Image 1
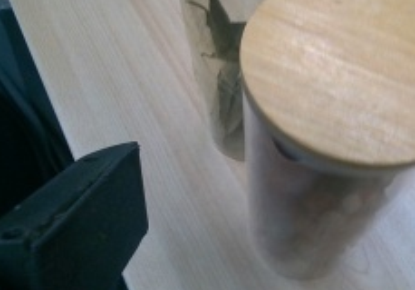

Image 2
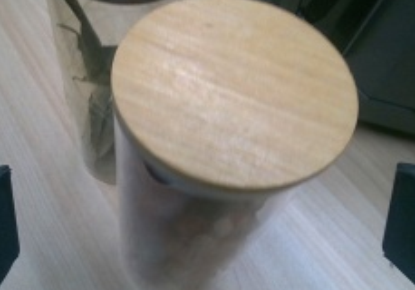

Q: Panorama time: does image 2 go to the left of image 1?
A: no
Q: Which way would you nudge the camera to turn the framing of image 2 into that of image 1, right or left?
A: left
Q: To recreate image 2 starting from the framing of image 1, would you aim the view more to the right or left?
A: right
